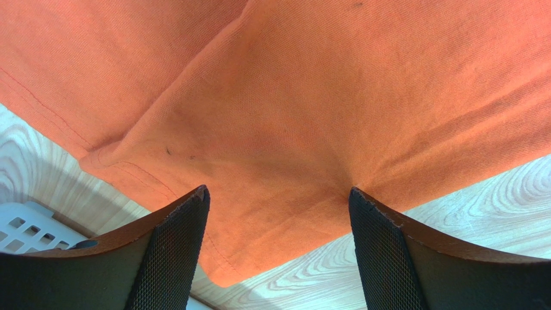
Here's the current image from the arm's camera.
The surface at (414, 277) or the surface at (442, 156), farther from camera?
Probably the surface at (442, 156).
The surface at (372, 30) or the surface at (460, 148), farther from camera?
Probably the surface at (460, 148).
